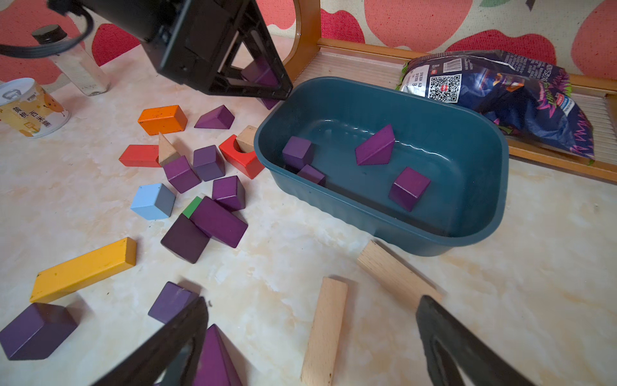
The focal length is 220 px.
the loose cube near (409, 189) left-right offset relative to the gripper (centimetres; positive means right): 10
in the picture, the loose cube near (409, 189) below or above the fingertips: above
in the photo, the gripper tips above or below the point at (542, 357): above
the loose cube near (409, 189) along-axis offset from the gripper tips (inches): 6
